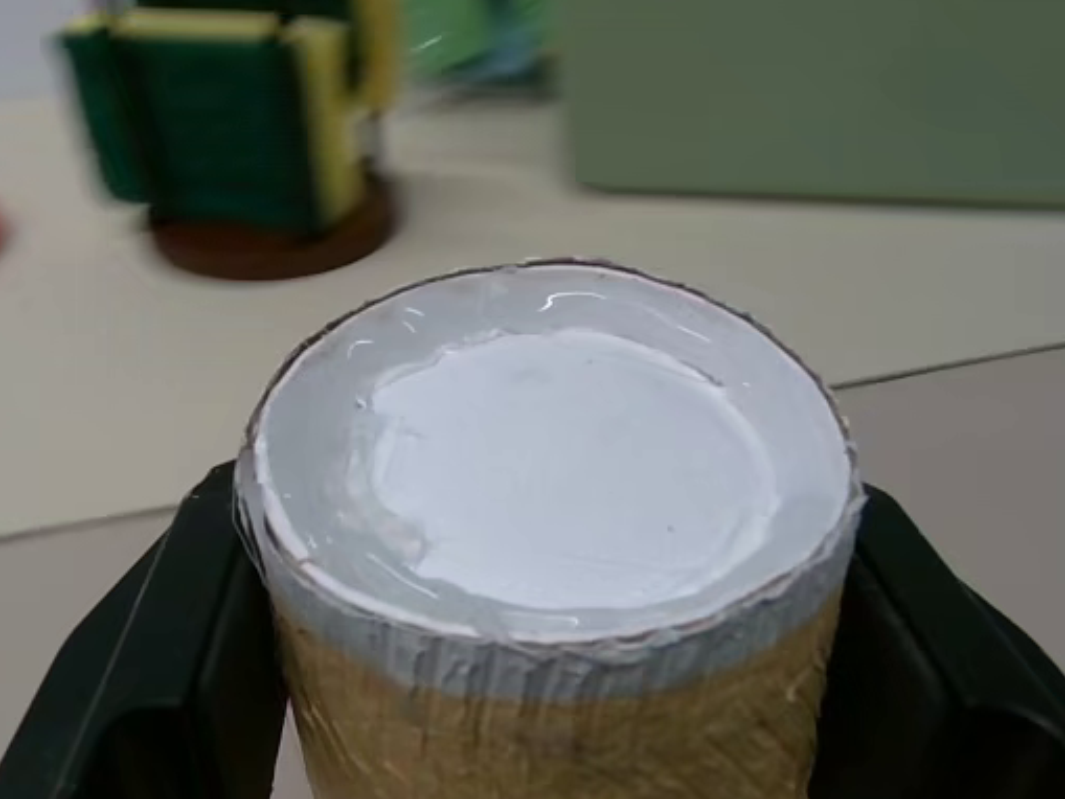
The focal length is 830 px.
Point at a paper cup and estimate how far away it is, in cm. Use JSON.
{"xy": [551, 494], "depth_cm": 6.9}
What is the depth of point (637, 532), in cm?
6.5
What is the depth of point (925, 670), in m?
0.06
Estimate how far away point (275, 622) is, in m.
0.07
